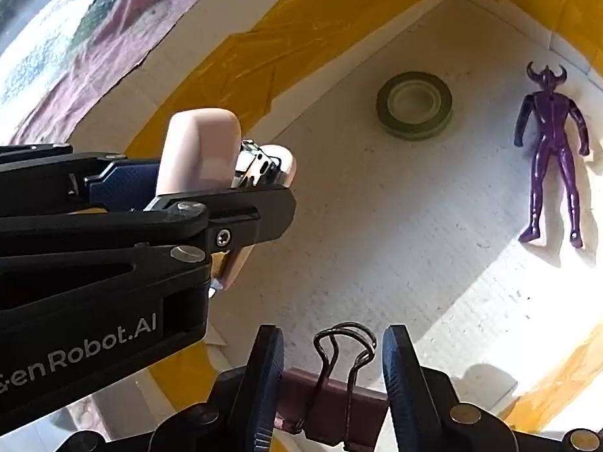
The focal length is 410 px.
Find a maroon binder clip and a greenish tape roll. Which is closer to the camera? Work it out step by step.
Maroon binder clip: pixel (334, 405), depth ≈ 10.9 cm
Greenish tape roll: pixel (413, 105), depth ≈ 24.5 cm
Compare the depths: 10.9 < 24.5
Closer: maroon binder clip
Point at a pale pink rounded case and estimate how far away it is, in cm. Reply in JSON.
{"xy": [199, 149], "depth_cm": 11.6}
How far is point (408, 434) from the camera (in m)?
0.08
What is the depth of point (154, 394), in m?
0.15
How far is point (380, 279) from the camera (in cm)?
22.7
